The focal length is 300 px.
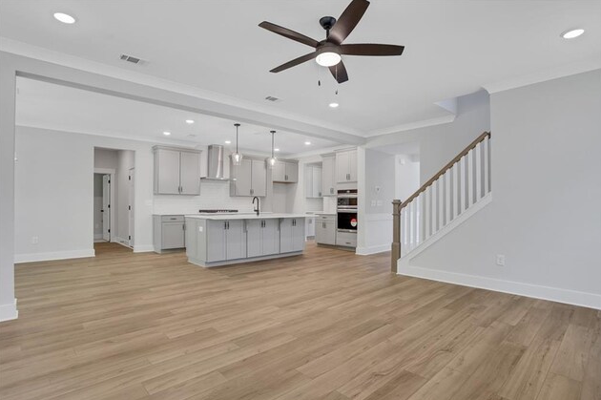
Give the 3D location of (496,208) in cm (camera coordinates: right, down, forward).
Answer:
(266, 12, 410)

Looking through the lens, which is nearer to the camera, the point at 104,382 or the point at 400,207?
the point at 104,382

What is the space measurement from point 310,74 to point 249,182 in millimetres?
5531

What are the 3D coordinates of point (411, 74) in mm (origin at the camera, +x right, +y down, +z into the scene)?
(1384, -1557, 3779)

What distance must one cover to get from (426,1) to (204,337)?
333cm

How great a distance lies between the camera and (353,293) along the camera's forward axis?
392 cm

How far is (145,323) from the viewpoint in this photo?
116 inches

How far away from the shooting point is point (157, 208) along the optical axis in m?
7.56

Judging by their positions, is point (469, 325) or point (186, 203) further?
point (186, 203)

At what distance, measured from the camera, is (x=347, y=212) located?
24.6ft

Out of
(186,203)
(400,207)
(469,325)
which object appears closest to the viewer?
(469,325)

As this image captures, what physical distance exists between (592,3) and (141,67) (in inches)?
172

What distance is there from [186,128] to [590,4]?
6183 millimetres

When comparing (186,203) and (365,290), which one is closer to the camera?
(365,290)

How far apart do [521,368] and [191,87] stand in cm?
457

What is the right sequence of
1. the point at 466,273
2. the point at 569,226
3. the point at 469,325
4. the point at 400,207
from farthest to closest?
the point at 400,207, the point at 466,273, the point at 569,226, the point at 469,325

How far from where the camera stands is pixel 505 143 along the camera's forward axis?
13.3 ft

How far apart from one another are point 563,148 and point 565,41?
1242 mm

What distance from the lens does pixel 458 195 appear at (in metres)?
4.93

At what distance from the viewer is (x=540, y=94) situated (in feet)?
12.4

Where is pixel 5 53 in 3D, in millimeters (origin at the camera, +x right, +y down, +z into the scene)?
(-2904, -1434, 2994)

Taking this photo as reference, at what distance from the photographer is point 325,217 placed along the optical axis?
26.5 ft

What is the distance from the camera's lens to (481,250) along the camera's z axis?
4228 mm
